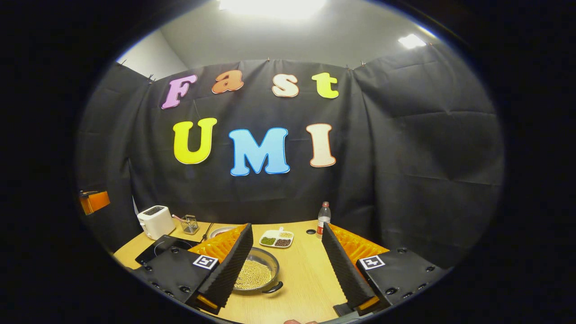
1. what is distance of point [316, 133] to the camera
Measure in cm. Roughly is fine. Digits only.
86
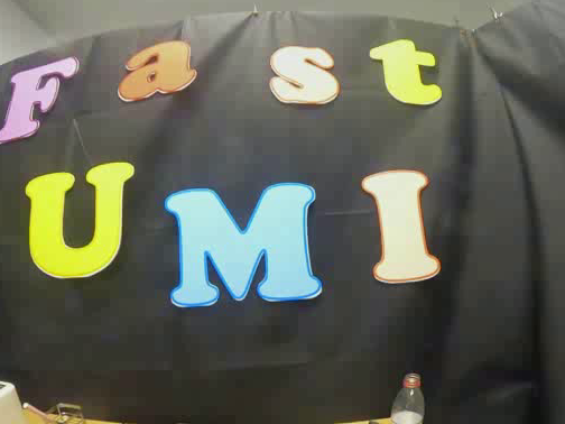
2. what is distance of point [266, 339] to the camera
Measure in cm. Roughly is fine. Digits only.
78
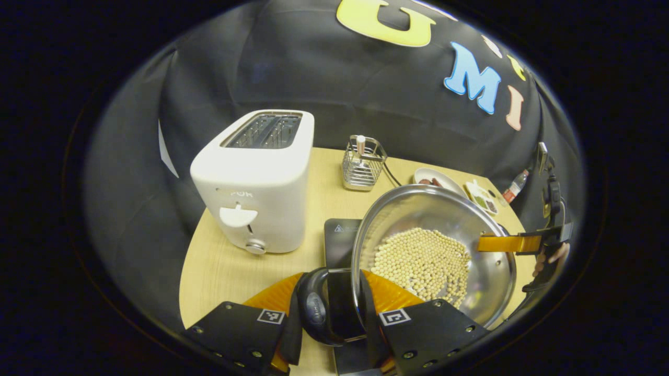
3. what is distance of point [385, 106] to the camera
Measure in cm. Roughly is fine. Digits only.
42
